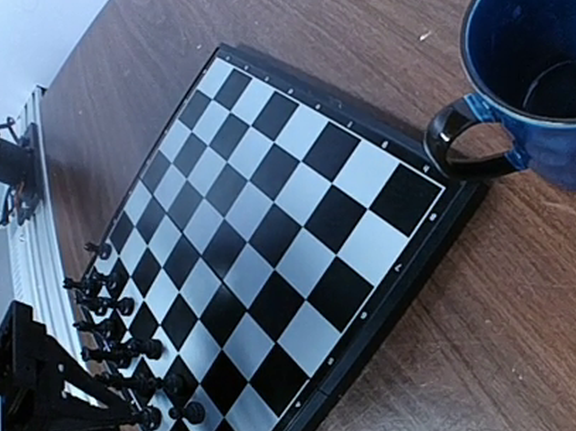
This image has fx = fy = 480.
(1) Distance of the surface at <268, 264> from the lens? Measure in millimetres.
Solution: 299
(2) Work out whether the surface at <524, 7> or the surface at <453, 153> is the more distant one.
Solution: surface at <453, 153>
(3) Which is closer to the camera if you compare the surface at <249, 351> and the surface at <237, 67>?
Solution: surface at <249, 351>
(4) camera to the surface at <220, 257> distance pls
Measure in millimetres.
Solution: 328
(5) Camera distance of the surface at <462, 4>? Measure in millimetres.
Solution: 285
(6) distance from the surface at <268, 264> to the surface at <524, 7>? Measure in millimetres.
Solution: 207
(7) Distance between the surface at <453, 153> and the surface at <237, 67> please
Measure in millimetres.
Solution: 204
